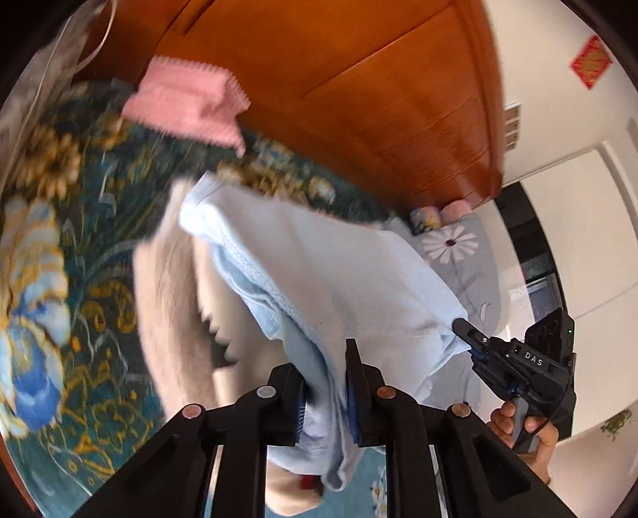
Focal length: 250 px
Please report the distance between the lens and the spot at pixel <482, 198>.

1118 mm, roughly.

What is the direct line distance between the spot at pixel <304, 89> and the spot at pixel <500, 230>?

Estimated: 1623 mm.

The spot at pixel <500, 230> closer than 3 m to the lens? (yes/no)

Yes.

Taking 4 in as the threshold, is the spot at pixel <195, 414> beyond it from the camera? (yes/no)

No.

